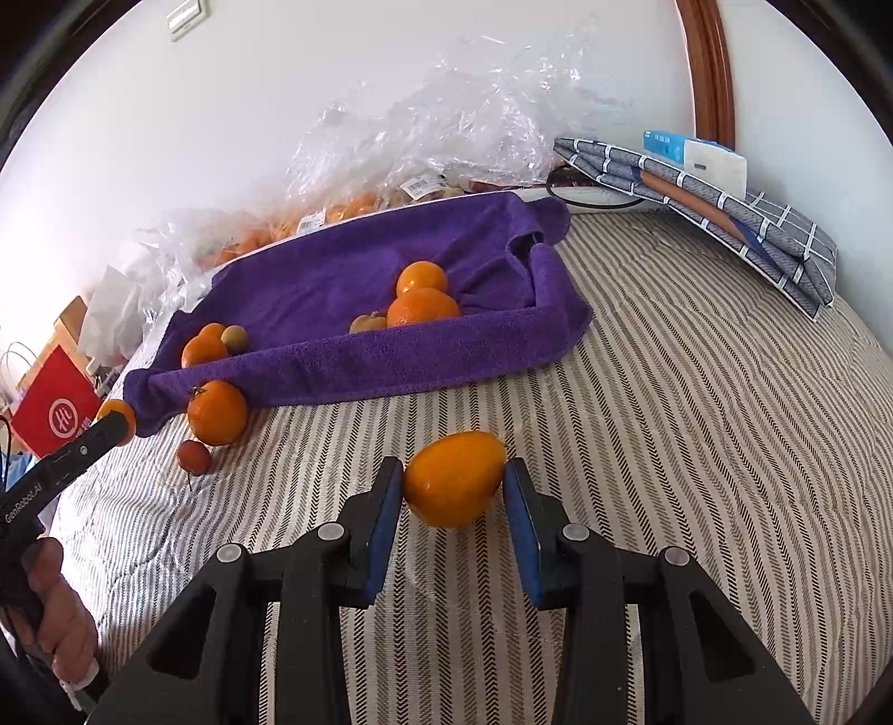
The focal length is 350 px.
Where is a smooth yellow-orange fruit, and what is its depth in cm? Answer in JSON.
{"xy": [454, 478], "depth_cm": 10.7}
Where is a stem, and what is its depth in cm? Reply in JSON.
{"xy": [197, 391], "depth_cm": 17.2}
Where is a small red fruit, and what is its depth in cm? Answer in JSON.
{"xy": [194, 458], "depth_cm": 16.4}
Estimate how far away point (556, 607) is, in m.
0.064
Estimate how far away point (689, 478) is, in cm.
11.8
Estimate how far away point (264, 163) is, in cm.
40.1
